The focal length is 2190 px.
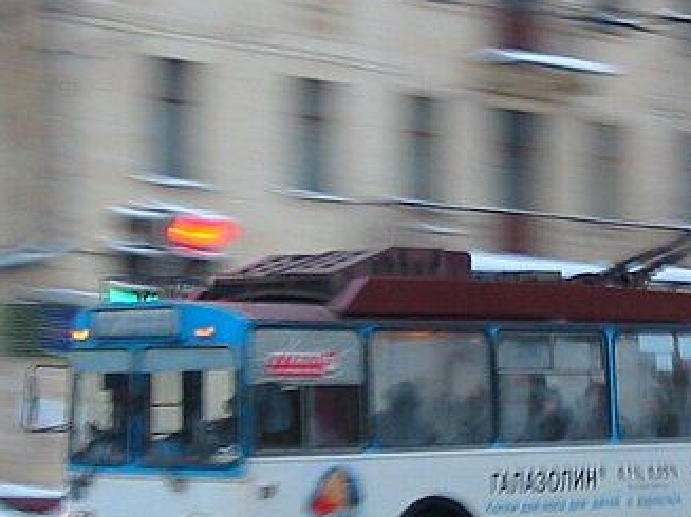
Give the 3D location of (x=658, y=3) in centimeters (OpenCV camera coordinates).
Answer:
(515, -421, 3611)

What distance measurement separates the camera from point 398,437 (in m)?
17.0

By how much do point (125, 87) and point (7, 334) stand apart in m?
3.60

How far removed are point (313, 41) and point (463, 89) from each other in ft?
9.76

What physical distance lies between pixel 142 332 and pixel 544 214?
18.0m

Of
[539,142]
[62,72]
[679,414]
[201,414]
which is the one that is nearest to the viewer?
[201,414]

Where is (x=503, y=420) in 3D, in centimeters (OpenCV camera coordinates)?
(129, 133, 1784)

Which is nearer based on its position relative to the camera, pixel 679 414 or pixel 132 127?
pixel 679 414

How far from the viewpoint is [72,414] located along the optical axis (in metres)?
17.5

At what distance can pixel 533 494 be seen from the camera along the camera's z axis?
1790 cm

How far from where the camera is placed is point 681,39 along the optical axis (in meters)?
37.0

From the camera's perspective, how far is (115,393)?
17.1 m

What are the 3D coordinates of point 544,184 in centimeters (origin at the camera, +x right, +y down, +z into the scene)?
(313, -117, 3451)

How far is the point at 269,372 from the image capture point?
53.6ft

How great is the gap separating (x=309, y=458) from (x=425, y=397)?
4.33 ft

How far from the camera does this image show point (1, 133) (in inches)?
1147

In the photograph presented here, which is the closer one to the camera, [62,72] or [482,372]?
[482,372]

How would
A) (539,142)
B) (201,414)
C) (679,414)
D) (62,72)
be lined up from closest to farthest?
(201,414) < (679,414) < (62,72) < (539,142)

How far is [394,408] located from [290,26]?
14.7 m

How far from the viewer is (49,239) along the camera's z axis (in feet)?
93.6

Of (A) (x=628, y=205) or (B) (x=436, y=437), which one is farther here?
(A) (x=628, y=205)

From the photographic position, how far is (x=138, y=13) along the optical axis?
29335 mm

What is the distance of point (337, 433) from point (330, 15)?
51.2 feet
